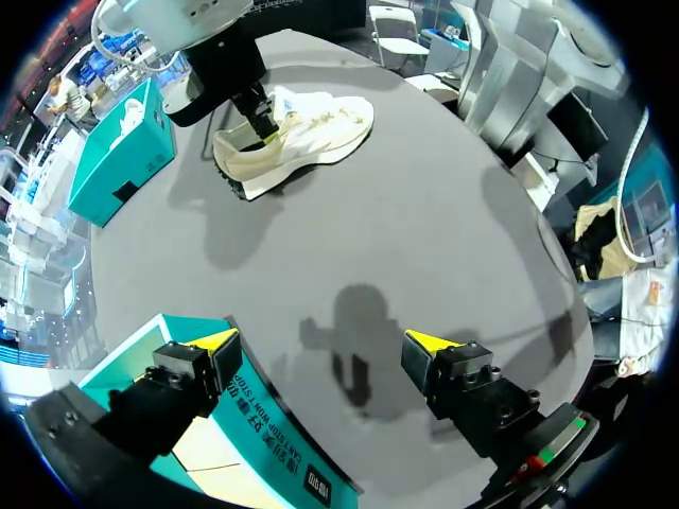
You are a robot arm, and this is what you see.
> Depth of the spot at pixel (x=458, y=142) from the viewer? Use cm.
37 cm.
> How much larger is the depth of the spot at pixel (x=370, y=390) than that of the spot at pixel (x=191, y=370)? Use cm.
20 cm.
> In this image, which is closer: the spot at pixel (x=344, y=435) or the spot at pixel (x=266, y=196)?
The spot at pixel (x=344, y=435).
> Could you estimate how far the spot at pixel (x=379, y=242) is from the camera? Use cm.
32 cm.
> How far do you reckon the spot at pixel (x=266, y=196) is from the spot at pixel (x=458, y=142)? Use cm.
40 cm.
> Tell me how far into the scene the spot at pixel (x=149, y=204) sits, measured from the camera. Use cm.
36 cm.
